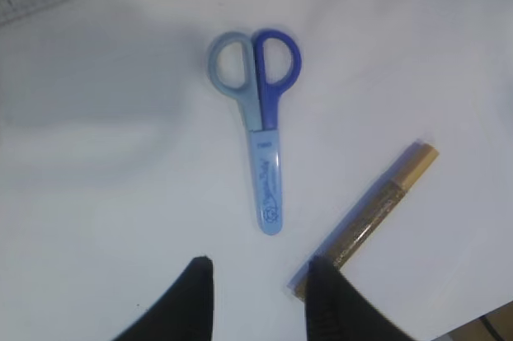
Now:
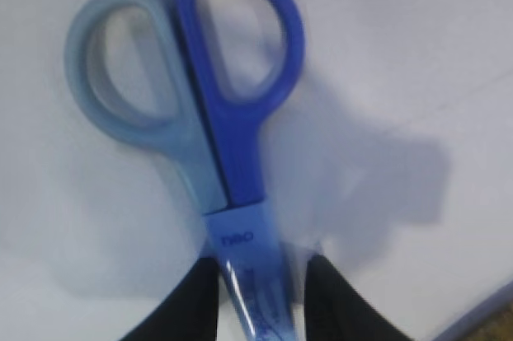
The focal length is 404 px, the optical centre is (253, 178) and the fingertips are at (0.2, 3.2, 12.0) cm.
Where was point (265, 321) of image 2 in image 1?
[269, 191]
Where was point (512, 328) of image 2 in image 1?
[391, 187]
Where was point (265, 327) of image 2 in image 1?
[269, 195]
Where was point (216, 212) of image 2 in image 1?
[257, 131]
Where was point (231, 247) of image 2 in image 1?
[260, 149]
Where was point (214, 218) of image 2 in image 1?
[255, 134]
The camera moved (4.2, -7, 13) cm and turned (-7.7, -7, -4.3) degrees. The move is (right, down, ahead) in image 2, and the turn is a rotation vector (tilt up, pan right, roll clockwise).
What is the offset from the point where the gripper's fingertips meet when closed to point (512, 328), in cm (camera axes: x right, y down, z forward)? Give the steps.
Same point in image 1: (391, 187)
Lens distortion: small
Corrected for the turn = (391, 187) rotated by (7.7, 7, 4.3) degrees = (451, 144)
Parallax in y = 144 - 328 = -184 px
Pixels from centre = 144 - 178 = -34 px
Depth = (focal length · move down - pixels from centre · move ahead) / parallax = (404 · (-7) - (-34) · 13) / (-184) = (-2828 - (-442)) / (-184) = -2386 / (-184) = 13.0 cm
Right of the camera = (x - centre x) · depth / focal length = (512 - 253) · 13.0 / 404 = 8.3 cm
Down from the camera = (y - centre y) · depth / focal length = (328 - 178) · 13.0 / 404 = 4.8 cm
From the fingertips = (right, down, depth) - fingertips = (8.3, 4.8, 13.0) - (0.2, 3.2, 12.0) = (8.1, 1.6, 1.0) cm
Between the fingers? no
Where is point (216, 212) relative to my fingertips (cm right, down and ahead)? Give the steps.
Same point in image 1: (257, 131)
Lens distortion: small
Corrected for the turn = (257, 131) rotated by (7.7, 7, 4.3) degrees = (313, 76)
Parallax in y = 76 - 212 = -136 px
Pixels from centre = 76 - 178 = -102 px
Depth = (focal length · move down - pixels from centre · move ahead) / parallax = (404 · (-7) - (-102) · 13) / (-136) = (-2828 - (-1326)) / (-136) = -1502 / (-136) = 11.0 cm
Right of the camera = (x - centre x) · depth / focal length = (216 - 253) · 11.0 / 404 = -1.0 cm
Down from the camera = (y - centre y) · depth / focal length = (212 - 178) · 11.0 / 404 = 0.9 cm
From the fingertips = (right, down, depth) - fingertips = (-1.0, 0.9, 11.0) - (0.2, 3.2, 12.0) = (-1.2, -2.3, -1.0) cm
Between the fingers? no
